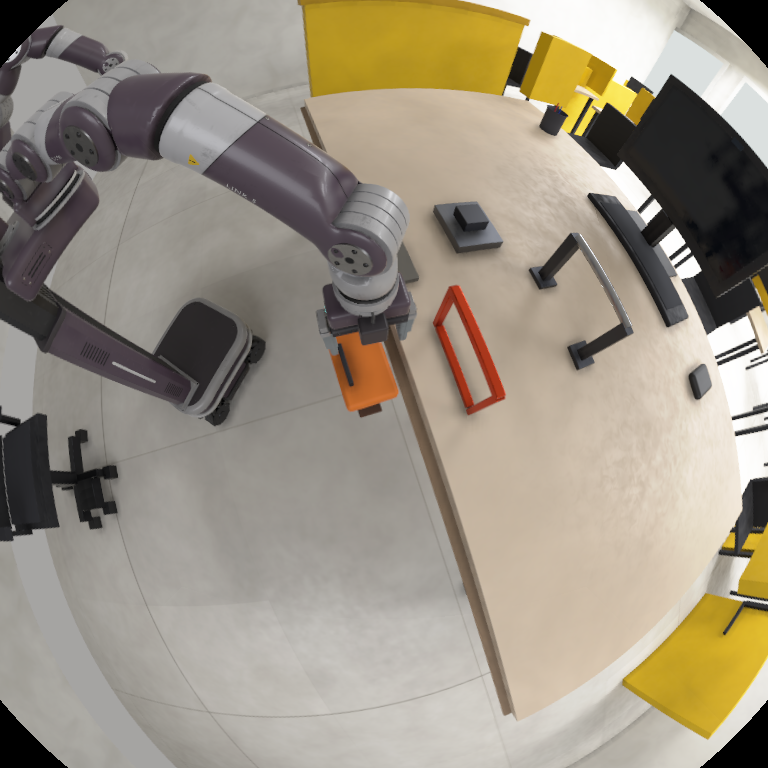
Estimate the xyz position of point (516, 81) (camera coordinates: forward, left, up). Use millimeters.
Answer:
(1555, -1231, 2811)

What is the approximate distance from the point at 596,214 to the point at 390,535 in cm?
143.1

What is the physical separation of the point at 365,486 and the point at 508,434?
2.631 ft

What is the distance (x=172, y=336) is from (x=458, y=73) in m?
2.219

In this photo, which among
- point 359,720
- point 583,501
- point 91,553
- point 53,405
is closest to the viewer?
point 583,501

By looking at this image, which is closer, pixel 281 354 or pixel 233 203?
pixel 281 354

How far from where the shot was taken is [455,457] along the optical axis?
499mm

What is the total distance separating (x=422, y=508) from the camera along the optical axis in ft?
3.825

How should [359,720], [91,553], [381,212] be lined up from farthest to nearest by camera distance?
[91,553] > [359,720] > [381,212]

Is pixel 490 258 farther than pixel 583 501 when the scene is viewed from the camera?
Yes

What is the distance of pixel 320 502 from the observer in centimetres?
115.1

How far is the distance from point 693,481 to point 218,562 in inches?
71.34

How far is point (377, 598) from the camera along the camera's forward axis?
105.5 centimetres

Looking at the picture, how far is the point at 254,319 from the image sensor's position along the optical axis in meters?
1.336

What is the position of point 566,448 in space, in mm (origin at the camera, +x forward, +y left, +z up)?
(511, -363, -128)

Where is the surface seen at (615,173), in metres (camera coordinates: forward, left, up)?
(2.010, -2.557, 2.325)

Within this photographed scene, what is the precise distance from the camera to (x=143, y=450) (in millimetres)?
1142

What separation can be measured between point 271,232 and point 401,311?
1.530 meters

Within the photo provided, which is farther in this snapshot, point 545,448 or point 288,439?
point 288,439

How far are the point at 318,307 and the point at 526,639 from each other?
4.718ft

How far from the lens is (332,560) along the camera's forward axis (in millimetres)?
1091

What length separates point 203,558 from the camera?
1042 mm

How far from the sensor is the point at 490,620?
1.383 ft
